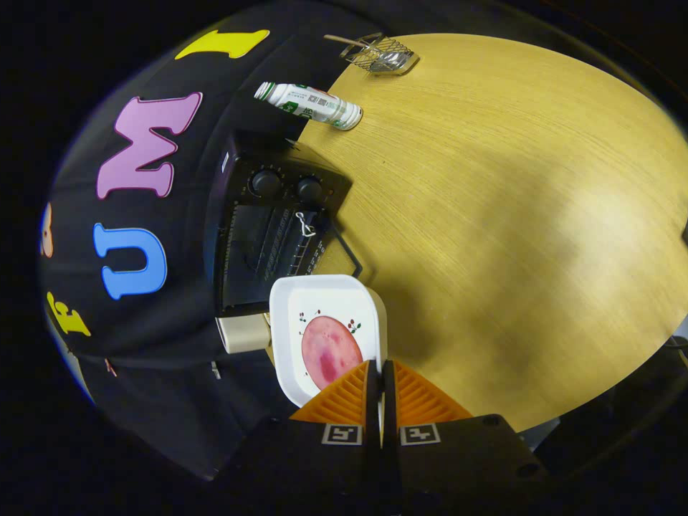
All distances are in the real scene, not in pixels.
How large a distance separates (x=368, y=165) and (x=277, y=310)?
0.270m

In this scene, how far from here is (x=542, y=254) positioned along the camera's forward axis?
0.169m

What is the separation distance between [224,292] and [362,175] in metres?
0.328

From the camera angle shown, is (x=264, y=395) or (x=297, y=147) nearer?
(x=297, y=147)

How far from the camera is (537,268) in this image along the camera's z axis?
17.4 centimetres

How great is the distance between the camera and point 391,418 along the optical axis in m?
0.074

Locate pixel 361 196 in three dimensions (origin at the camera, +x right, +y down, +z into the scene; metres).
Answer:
(0.025, -0.109, 0.353)

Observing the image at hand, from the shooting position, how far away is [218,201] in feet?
0.955

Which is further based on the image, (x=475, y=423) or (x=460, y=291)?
(x=460, y=291)

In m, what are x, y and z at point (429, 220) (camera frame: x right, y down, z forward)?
(0.102, -0.053, 0.267)

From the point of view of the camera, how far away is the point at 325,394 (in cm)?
10.0

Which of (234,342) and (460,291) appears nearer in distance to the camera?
(460,291)

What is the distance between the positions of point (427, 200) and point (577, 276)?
0.201 metres

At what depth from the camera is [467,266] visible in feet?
0.769

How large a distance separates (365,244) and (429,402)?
0.287m

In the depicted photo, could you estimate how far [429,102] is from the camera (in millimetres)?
243

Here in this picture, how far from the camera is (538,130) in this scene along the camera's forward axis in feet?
0.477
